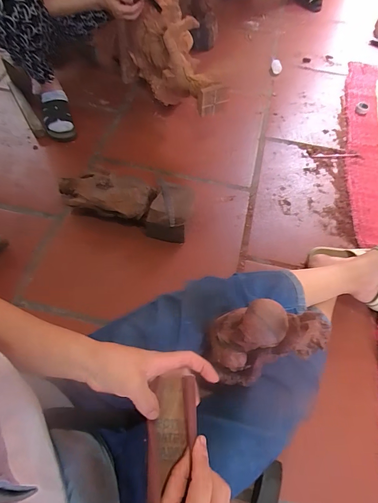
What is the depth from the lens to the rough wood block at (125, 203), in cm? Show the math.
Opposite edges: (59, 191), (189, 215)
True span across the view ≈ 37.0 cm
Span in the image = sqrt((189 - 59)^2 + (215 - 191)^2) = 132 px
Focal length ≈ 320 px
Distance = focal length * true span / span in the image = 320 * 37.0 / 132 = 89.7 cm
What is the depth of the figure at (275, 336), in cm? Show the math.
Opposite edges: (210, 363), (321, 311)
True span across the view ≈ 16.0 cm
Span in the image = sqrt((321 - 210)^2 + (363 - 311)^2) = 123 px
Distance = focal length * true span / span in the image = 320 * 16.0 / 123 = 41.6 cm
